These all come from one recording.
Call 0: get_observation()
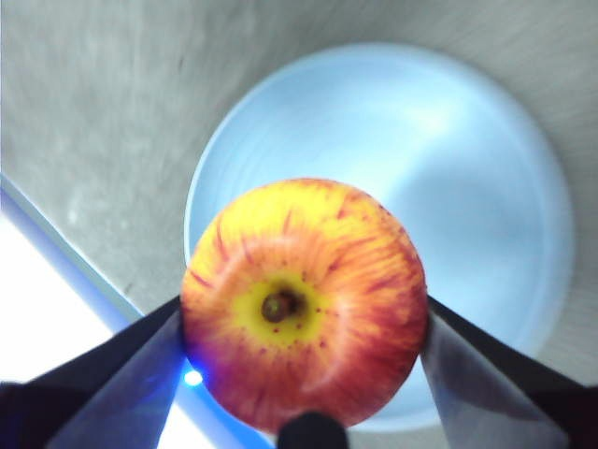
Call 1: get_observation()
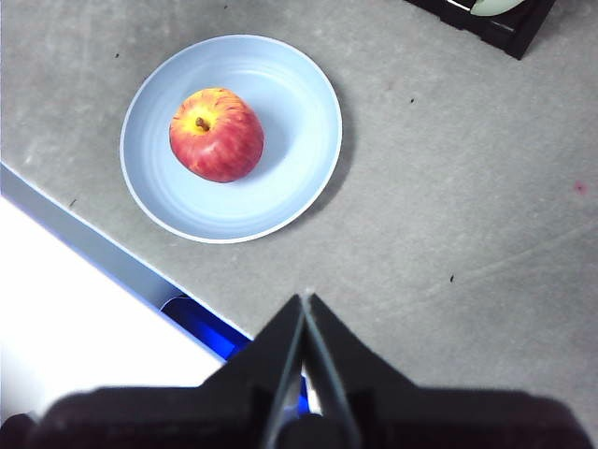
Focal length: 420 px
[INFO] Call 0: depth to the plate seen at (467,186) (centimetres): 22.7
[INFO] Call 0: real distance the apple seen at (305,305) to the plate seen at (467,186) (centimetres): 14.9
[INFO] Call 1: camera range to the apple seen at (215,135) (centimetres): 32.3
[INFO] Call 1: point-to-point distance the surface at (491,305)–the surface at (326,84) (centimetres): 23.0
